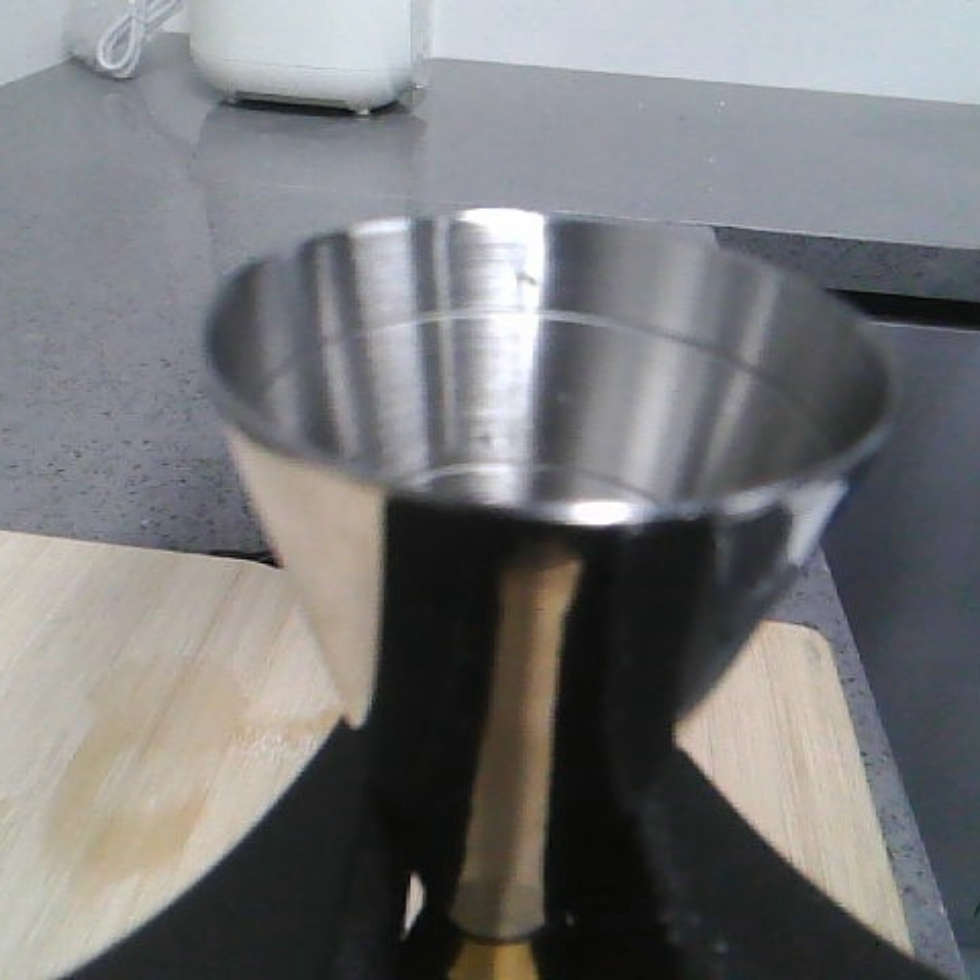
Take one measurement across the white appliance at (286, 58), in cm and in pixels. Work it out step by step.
Physical span ≈ 22.5 cm
Edge pixels: (190, 58), (427, 58)
Span in the image = 427 - 190 = 237 px
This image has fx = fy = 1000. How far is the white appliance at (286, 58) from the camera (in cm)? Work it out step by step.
Distance from the camera = focal length · physical span / span in the image = 1000 · 22.5 / 237 = 94.9 cm
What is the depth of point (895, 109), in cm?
119.4
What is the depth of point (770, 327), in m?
0.10
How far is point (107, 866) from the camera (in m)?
0.22
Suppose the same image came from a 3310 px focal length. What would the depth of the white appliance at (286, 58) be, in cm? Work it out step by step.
Distance from the camera = focal length · physical span / span in the image = 3310 · 22.5 / 237 = 314.2 cm
